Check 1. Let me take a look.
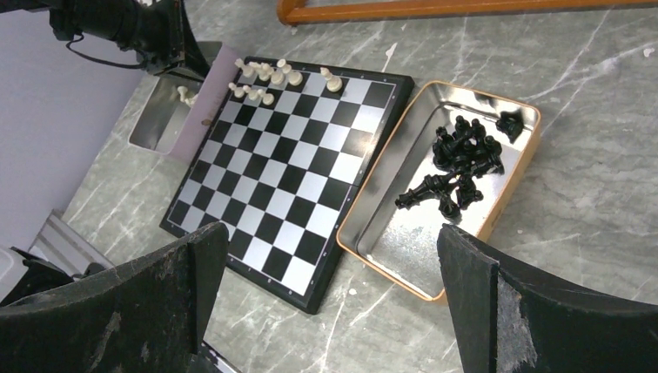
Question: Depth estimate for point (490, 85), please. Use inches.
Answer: 15.5 in

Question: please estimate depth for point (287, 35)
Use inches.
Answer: 22.8 in

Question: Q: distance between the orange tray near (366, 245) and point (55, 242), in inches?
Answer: 23.3 in

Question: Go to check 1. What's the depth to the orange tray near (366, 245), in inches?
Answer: 15.6 in

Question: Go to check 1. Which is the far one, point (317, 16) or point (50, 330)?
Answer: point (317, 16)

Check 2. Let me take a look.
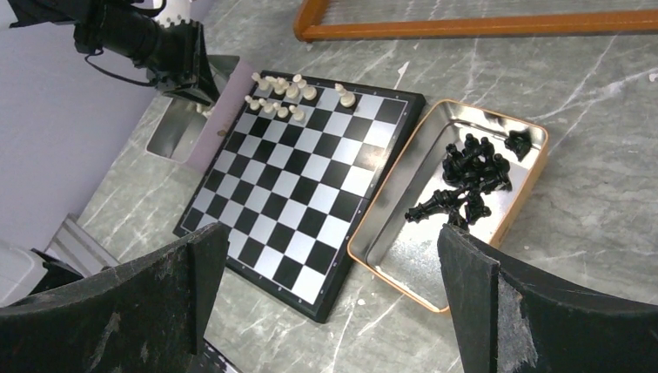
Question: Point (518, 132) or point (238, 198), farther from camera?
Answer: point (238, 198)

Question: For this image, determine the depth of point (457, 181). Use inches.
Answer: 15.3 in

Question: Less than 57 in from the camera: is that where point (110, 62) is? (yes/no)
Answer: yes

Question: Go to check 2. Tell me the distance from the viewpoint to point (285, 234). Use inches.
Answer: 18.0 in

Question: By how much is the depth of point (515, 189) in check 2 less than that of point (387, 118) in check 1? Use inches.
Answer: 2.3 in

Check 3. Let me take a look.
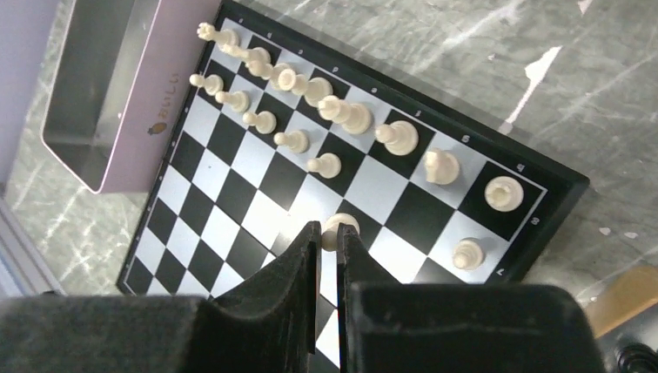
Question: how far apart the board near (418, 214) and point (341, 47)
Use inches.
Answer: 5.0 in

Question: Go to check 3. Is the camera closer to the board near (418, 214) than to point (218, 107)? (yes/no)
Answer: yes

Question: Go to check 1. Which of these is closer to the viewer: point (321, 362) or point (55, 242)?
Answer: point (321, 362)

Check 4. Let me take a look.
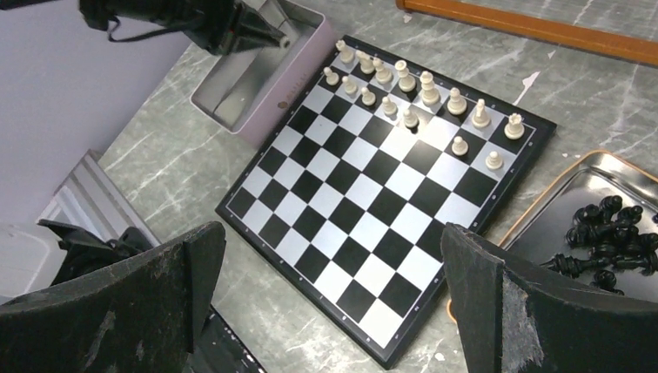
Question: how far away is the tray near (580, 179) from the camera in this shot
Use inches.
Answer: 13.2 in

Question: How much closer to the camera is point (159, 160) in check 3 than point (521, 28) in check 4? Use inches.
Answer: 2.1 in

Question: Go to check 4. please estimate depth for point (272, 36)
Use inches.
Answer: 18.0 in

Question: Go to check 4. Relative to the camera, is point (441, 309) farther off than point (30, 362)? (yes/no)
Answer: yes

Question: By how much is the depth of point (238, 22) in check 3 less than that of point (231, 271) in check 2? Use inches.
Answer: 8.4 in

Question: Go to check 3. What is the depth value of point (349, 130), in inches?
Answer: 9.0 in

